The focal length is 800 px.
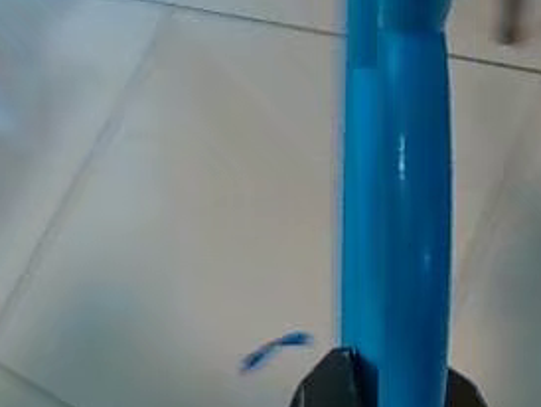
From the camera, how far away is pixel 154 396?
2.942ft

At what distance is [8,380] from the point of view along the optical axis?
1007mm

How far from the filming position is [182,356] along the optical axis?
90.1 cm

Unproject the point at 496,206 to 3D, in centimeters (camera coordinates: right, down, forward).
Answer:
(23.3, 0.3, 81.6)

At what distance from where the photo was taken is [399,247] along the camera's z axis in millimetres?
69

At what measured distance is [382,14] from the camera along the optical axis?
74 mm

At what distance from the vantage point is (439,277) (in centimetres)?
6.9

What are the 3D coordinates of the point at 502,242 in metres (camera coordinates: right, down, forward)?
(0.235, 0.039, 0.799)

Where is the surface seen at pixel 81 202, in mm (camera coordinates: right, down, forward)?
(-248, 0, 1077)

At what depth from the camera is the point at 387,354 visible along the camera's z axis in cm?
7.0

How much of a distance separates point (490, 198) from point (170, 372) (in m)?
0.40

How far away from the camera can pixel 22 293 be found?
3.476 ft

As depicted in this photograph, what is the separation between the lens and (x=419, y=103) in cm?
7.1
